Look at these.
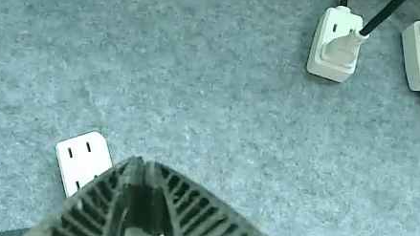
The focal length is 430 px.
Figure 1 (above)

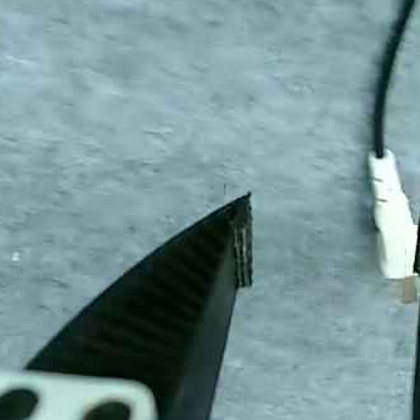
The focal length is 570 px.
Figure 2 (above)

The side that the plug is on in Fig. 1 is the right.
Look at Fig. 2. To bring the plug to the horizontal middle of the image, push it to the left.
